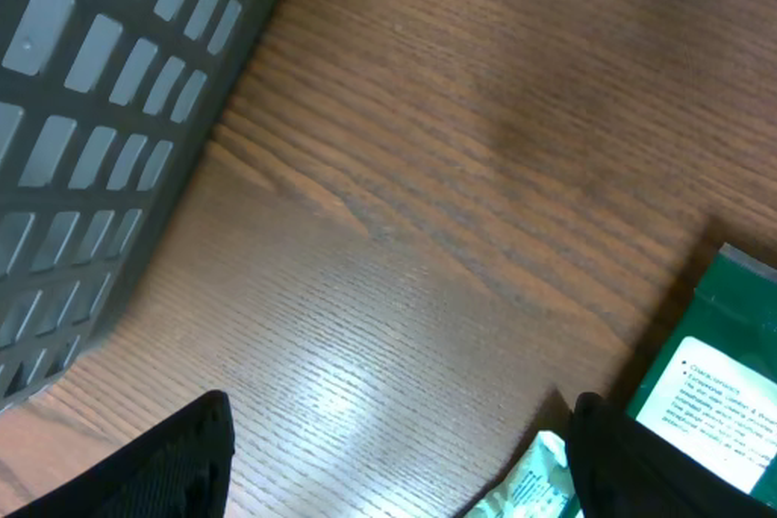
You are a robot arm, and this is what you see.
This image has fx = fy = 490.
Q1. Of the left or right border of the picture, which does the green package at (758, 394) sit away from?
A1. left

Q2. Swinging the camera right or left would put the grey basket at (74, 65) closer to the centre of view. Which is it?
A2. left

